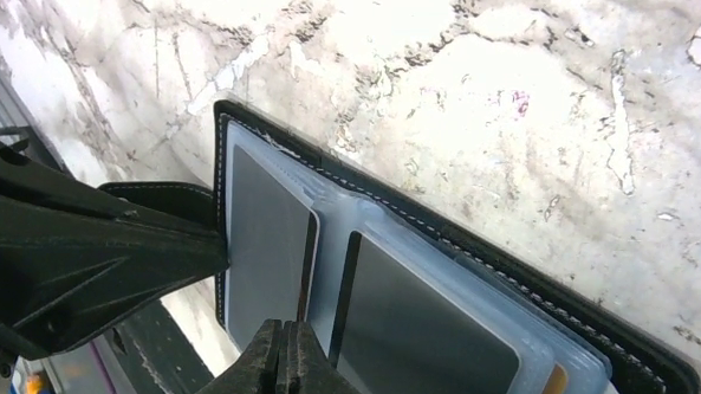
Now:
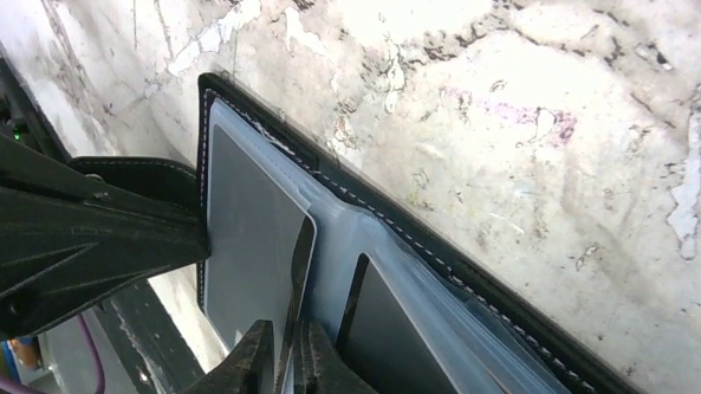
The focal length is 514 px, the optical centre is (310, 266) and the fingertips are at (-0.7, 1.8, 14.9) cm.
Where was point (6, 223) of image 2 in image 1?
[50, 236]
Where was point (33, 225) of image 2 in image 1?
[73, 238]
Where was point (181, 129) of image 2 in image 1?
[200, 162]
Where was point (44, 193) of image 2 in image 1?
[81, 212]
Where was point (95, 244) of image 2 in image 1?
[126, 258]
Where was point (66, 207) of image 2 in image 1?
[101, 224]
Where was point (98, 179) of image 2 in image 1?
[126, 201]
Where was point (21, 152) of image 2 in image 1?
[63, 183]
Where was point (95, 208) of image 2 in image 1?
[125, 224]
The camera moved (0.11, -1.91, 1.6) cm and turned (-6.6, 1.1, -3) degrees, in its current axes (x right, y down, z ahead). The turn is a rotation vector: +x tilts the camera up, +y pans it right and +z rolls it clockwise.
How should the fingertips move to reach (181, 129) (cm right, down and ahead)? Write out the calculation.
Same point in image 1: (200, 162)
Lens distortion: small
Corrected for the turn = (200, 162) rotated by (6.6, -1.1, 3) degrees = (193, 92)
Disparity in y = 92 - 129 = -37 px
Pixels from centre = 92 - 266 = -174 px
Depth = (focal length × move down - pixels from centre × move ahead) / disparity = (514 × (-1.91) - (-174) × 1.6) / (-37) = (-981.74 - (-278.4)) / (-37) = -703.34 / (-37) = 19.0 cm
Right of the camera = (x - centre x) × depth / focal length = (181 - 310) × 19.0 / 514 = -4.8 cm
Down from the camera = (y - centre y) × depth / focal length = (129 - 266) × 19.0 / 514 = -5.1 cm
Offset = (right, down, depth) - fingertips = (-4.8, -5.1, 19.0) - (-0.7, 1.8, 14.9) = (-4.1, -6.9, 4.1) cm
Between the fingers? no
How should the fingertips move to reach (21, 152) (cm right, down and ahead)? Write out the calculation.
Same point in image 1: (63, 183)
Lens distortion: small
Corrected for the turn = (63, 183) rotated by (6.6, -1.1, 3) degrees = (50, 106)
Disparity in y = 106 - 152 = -46 px
Pixels from centre = 106 - 266 = -160 px
Depth = (focal length × move down - pixels from centre × move ahead) / disparity = (514 × (-1.91) - (-160) × 1.6) / (-46) = (-981.74 - (-256)) / (-46) = -725.74 / (-46) = 15.8 cm
Right of the camera = (x - centre x) × depth / focal length = (21 - 310) × 15.8 / 514 = -8.9 cm
Down from the camera = (y - centre y) × depth / focal length = (152 - 266) × 15.8 / 514 = -3.5 cm
Offset = (right, down, depth) - fingertips = (-8.9, -3.5, 15.8) - (-0.7, 1.8, 14.9) = (-8.2, -5.3, 0.9) cm
Between the fingers? no
